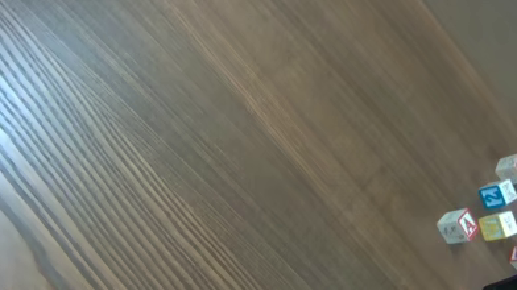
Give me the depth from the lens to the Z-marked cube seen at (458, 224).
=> 19.8 inches.
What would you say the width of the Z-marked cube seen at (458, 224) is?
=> 1.6 inches.
